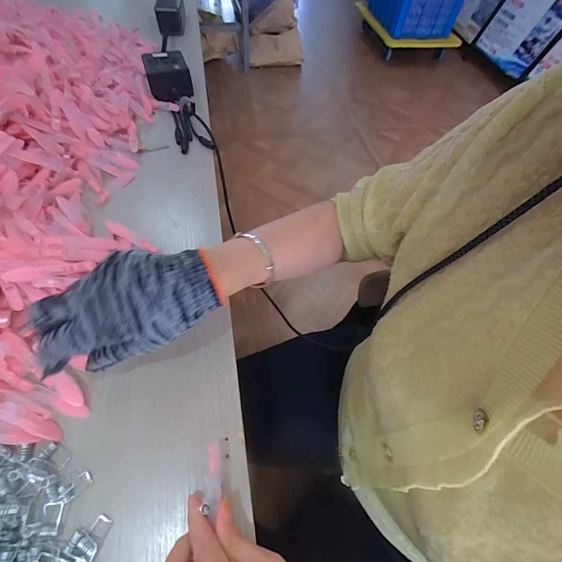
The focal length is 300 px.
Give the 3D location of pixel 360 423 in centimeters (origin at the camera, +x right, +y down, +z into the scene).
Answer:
(8.7, 15.4, 32.6)

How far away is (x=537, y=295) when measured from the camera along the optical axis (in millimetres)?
163

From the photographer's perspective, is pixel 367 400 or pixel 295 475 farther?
pixel 295 475

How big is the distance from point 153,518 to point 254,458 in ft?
0.859

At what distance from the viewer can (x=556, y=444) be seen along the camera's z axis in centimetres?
15.1

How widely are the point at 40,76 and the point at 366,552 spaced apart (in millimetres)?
809

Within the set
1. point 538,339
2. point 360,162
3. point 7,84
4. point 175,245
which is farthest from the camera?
point 360,162

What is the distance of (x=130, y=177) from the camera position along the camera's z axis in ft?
1.366

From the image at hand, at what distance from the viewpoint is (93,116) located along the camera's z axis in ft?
1.481

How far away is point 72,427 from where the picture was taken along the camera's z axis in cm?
26.3

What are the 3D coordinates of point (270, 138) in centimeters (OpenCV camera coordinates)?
(-5.6, -76.7, 161.1)

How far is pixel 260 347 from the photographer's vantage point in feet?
3.535

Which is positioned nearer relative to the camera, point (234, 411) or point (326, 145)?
point (234, 411)

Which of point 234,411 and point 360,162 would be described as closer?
point 234,411

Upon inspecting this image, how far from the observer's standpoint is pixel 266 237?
310 millimetres

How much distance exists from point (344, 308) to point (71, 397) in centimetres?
96.3

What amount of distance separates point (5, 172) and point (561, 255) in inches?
20.61

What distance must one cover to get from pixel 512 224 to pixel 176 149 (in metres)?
0.449

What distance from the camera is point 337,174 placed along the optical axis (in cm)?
176.4

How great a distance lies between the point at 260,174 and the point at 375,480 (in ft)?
4.457

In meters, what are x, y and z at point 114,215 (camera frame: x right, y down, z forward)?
(-0.306, -0.121, 0.551)

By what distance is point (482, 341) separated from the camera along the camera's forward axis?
7.35 inches

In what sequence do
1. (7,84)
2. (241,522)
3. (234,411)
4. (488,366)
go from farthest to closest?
1. (7,84)
2. (234,411)
3. (241,522)
4. (488,366)
